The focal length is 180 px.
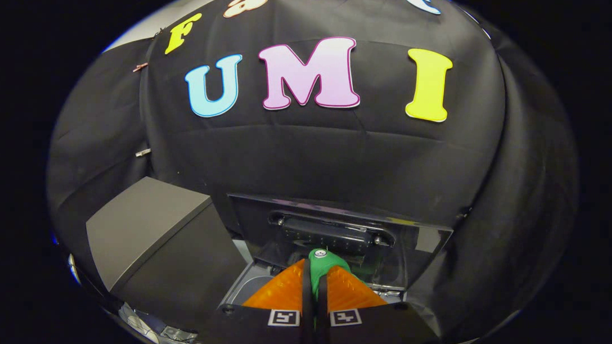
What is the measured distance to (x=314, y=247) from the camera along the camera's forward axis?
294 mm

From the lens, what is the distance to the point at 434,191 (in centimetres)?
65.7

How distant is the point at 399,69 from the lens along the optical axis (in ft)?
1.580

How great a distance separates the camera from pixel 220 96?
0.709m

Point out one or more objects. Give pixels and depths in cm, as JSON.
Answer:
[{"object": "small green garment", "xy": [324, 264], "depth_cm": 12.5}, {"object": "dark top-loading washing machine", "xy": [311, 241], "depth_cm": 28.5}]

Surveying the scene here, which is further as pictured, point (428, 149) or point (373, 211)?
point (373, 211)

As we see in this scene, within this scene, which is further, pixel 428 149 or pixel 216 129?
pixel 216 129

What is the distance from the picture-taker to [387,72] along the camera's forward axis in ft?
1.647

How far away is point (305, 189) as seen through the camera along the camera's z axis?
853 mm

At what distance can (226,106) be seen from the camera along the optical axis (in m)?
0.730

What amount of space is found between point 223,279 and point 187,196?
0.830 ft

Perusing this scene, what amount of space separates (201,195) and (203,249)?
134 millimetres

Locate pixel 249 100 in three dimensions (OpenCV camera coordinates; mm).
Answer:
(-247, -358, 701)

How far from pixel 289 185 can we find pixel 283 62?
2.094 feet

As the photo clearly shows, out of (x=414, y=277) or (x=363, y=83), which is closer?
(x=414, y=277)

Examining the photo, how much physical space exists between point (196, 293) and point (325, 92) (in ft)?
2.609

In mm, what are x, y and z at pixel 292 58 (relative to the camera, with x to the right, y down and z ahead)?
(-61, -506, 566)

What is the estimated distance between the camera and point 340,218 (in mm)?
257
